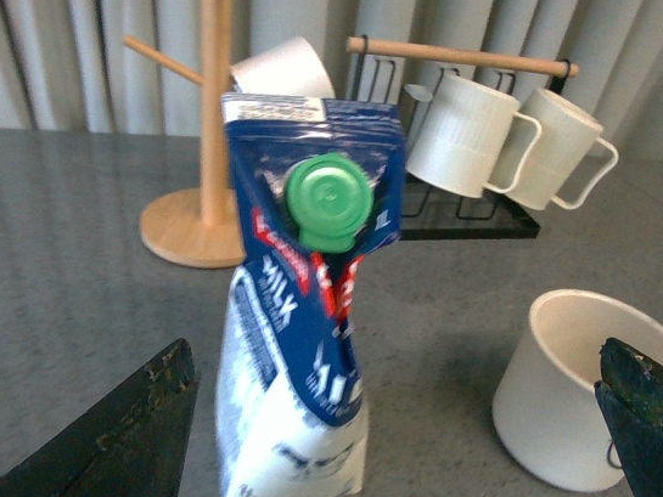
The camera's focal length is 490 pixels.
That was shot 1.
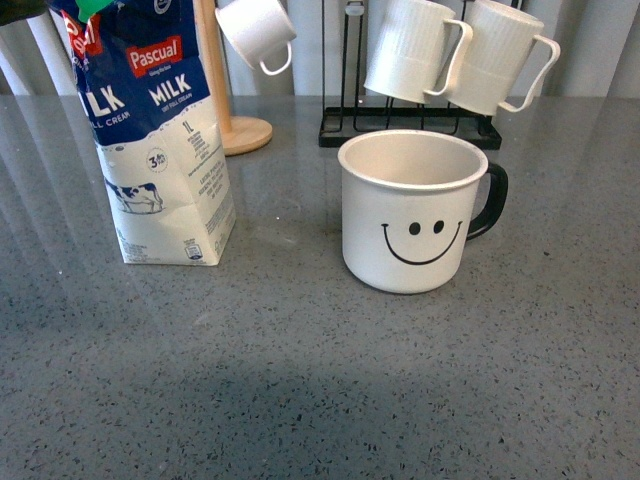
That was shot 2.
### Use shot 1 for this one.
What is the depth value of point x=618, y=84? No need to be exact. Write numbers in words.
twenty-nine inches

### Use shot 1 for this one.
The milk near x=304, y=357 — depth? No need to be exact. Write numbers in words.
seven inches

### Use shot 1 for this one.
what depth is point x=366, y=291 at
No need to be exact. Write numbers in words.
seventeen inches

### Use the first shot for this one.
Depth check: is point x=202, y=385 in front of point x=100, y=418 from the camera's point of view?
nope

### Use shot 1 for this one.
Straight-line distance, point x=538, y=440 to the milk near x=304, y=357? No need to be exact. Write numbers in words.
seven inches

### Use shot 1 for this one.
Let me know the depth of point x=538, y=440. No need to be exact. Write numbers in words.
eleven inches

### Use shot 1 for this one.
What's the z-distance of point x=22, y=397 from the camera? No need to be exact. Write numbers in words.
eleven inches

